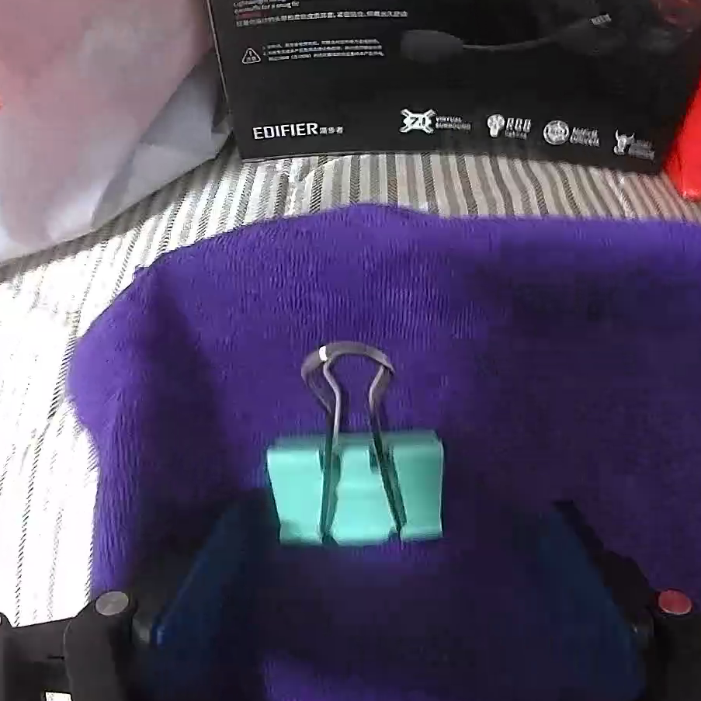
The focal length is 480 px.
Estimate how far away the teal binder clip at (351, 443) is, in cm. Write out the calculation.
Actual span: about 3.9 cm
Opposite edges: (275, 443), (441, 443)
Span in the image = 441 - 275 = 166 px
Distance = focal length * actual span / span in the image = 480 * 3.9 / 166 = 11.3 cm
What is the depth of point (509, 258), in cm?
13.1
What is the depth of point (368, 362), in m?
0.14
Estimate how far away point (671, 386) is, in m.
0.14
